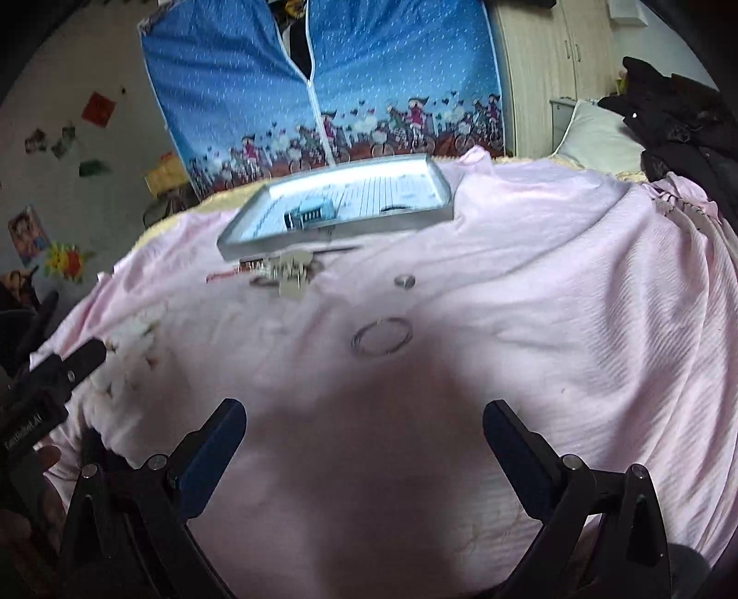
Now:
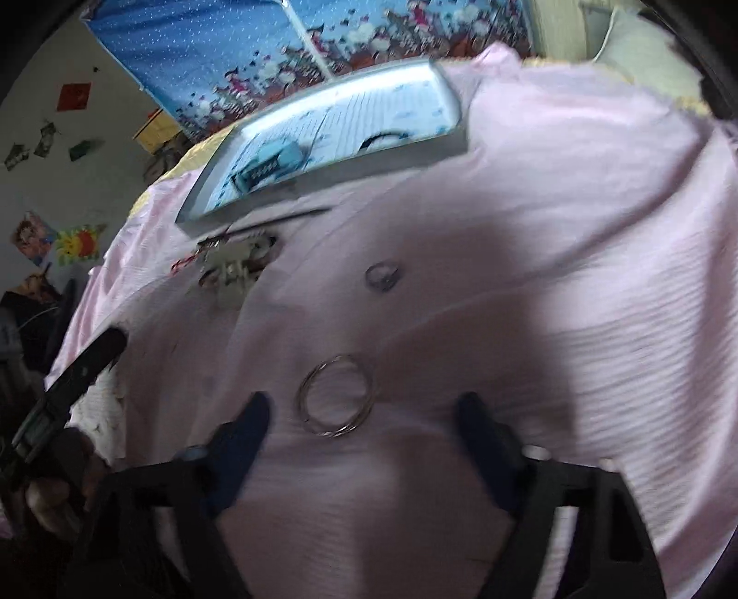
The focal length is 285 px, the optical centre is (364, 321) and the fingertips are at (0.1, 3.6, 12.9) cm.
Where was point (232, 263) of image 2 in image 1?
[295, 264]
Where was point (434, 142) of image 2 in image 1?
[432, 212]
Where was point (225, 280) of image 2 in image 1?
[287, 276]
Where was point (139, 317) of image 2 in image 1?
[182, 304]
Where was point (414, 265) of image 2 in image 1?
[426, 276]
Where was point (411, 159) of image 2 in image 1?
[416, 222]
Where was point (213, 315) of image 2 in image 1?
[272, 301]
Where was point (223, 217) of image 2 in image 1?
[261, 247]
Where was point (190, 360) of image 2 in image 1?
[255, 326]
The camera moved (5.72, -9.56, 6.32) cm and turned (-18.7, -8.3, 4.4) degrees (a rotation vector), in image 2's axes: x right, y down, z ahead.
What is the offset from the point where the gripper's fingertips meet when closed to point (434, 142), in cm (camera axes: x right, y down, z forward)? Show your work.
In image 1: (432, 212)
Lens distortion: too large to triangulate
Depth: about 18.4 cm
Right of the camera: about 5.4 cm
Down from the camera: about -13.9 cm
From the fingertips = (right, down, depth) - fingertips = (5.4, -13.9, 18.4) - (0.1, 3.6, 12.9) = (5.3, -17.5, 5.5) cm
Would the fingertips close on that exact spot? no
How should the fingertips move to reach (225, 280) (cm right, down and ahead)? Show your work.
In image 1: (287, 276)
Lens distortion: small
With the camera's turn undone = (287, 276) rotated by (18.7, 8.3, -4.4) degrees = (317, 180)
Shift in y = 180 - 280 = -100 px
Pixels from centre = 180 - 321 = -141 px
Depth = (focal length * move down - pixels from centre * move ahead) / shift = (285 * (-9.56) - (-141) * 6.32) / (-100) = (-2724.6 - (-891.12)) / (-100) = -1833.48 / (-100) = 18.3 cm
Right of the camera: about -9.9 cm
Down from the camera: about -2.9 cm
From the fingertips = (right, down, depth) - fingertips = (-9.9, -2.9, 18.3) - (0.1, 3.6, 12.9) = (-10.0, -6.5, 5.4) cm
Would the fingertips close on that exact spot? no
